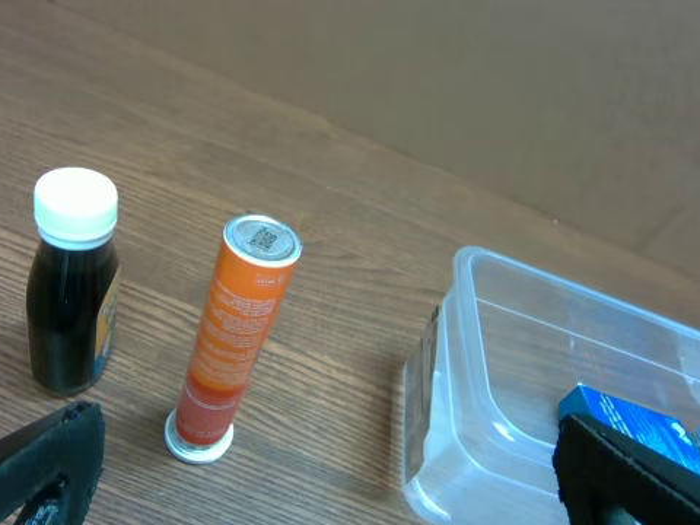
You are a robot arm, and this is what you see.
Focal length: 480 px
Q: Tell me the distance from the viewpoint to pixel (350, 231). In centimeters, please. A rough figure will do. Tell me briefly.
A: 44 cm or so.
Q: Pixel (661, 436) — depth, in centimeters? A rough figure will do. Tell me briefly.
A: Depth: 32 cm.
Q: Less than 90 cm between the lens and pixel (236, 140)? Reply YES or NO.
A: YES
